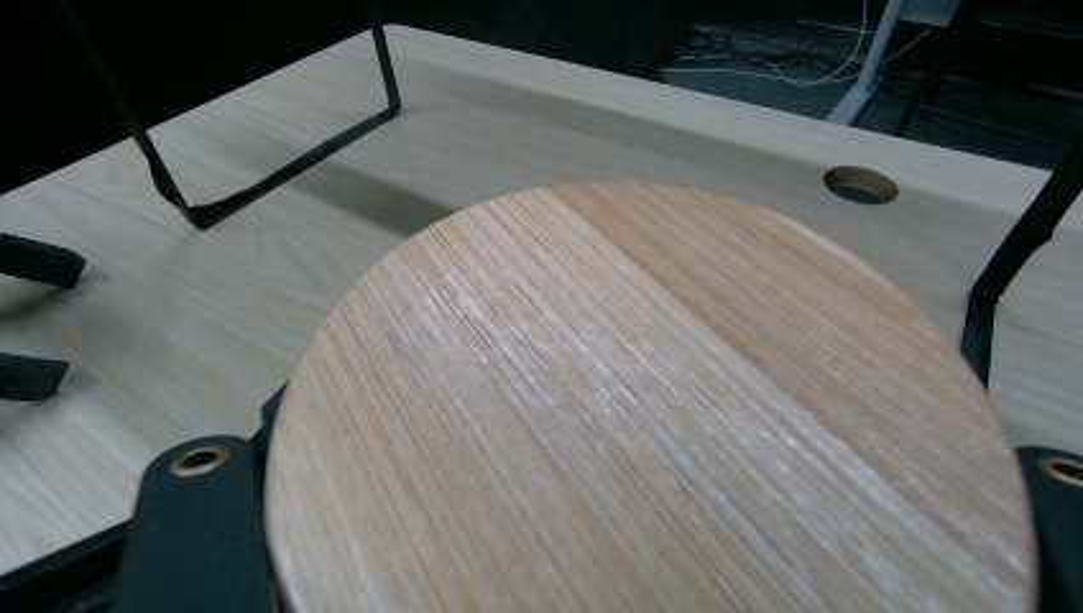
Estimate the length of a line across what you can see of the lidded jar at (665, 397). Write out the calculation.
Physical span ≈ 8.6 cm
Edges: (287, 397), (987, 397)
Apparent span = 987 - 287 = 700 px
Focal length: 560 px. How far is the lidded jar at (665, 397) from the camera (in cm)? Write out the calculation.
Depth = focal length * physical span / apparent span = 560 * 8.6 / 700 = 6.9 cm
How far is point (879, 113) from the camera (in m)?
1.715
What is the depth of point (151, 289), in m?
0.343
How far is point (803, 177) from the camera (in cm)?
40.5
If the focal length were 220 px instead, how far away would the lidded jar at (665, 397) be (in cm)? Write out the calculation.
Depth = focal length * physical span / apparent span = 220 * 8.6 / 700 = 2.7 cm
